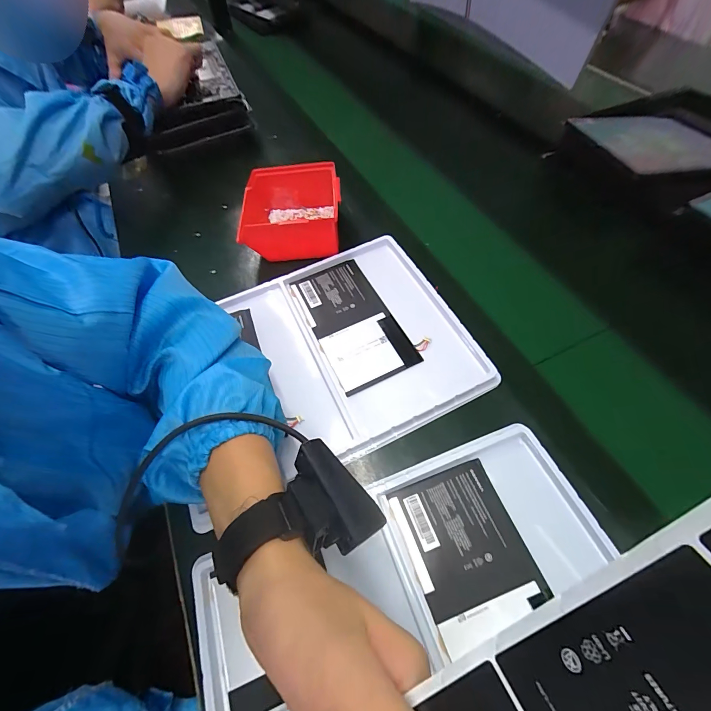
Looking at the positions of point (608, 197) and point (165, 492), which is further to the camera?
point (608, 197)

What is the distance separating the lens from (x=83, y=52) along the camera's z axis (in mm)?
713

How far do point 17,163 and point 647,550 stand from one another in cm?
61.6

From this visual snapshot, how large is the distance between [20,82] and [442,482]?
2.773 feet

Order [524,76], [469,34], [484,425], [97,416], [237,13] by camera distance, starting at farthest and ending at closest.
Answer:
[237,13]
[524,76]
[469,34]
[484,425]
[97,416]

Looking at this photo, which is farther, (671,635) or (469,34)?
(469,34)

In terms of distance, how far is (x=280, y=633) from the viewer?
0.458 ft

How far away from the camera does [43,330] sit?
0.198 m

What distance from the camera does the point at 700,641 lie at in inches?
3.11

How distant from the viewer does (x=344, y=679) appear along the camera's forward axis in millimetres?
125

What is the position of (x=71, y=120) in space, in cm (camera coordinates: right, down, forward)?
(-35.0, -29.0, 40.9)

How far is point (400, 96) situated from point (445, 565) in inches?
42.17

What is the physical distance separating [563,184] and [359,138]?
0.706m

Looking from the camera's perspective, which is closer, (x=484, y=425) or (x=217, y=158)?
(x=484, y=425)

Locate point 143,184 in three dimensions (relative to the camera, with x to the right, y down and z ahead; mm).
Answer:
(-356, -287, 558)

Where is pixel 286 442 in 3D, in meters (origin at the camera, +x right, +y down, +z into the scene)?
(-0.068, 0.086, 0.329)

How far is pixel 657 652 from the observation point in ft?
0.276

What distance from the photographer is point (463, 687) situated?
12.6 centimetres

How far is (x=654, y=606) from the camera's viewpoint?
8.7 centimetres

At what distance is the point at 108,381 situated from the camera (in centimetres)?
24.1

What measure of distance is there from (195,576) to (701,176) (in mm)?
817

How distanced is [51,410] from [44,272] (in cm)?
9.3

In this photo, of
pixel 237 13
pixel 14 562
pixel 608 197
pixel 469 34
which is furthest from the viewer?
pixel 237 13
